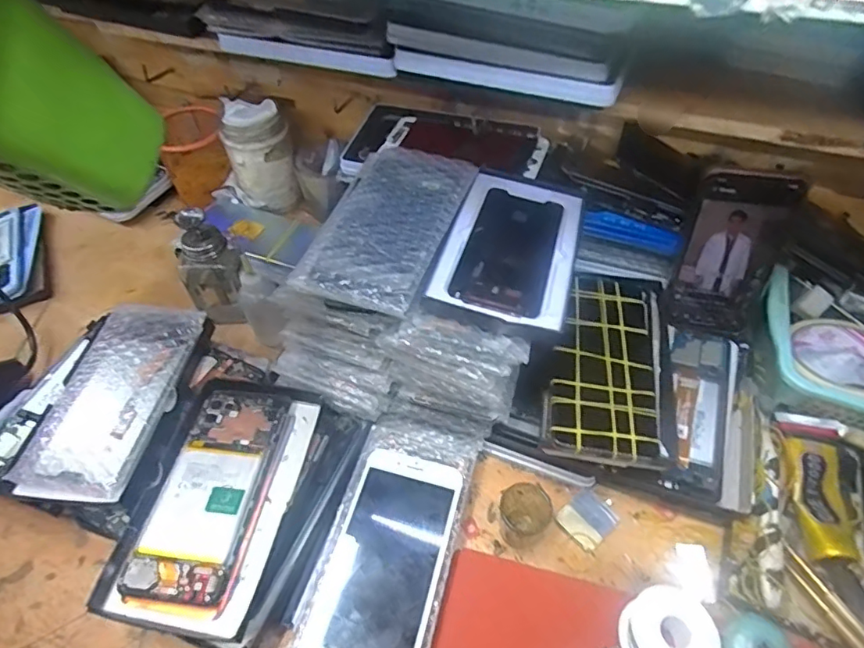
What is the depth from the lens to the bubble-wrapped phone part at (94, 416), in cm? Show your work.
Edges: (169, 308), (52, 500)
True size parallel to the image plane ~ 19.2 cm
Size in pixels = sqrt((169 - 52)**2 + (500 - 308)**2) = 225 px
Focal length ~ 530 px
Distance = focal length * true size / size in pixels = 530 * 19.2 / 225 = 45.2 cm
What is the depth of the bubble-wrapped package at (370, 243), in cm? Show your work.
Edges: (419, 151), (343, 304)
True size parallel to the image plane ~ 13.5 cm
Size in pixels = sqrt((419 - 343)**2 + (304 - 151)**2) = 171 px
Distance = focal length * true size / size in pixels = 530 * 13.5 / 171 = 41.8 cm
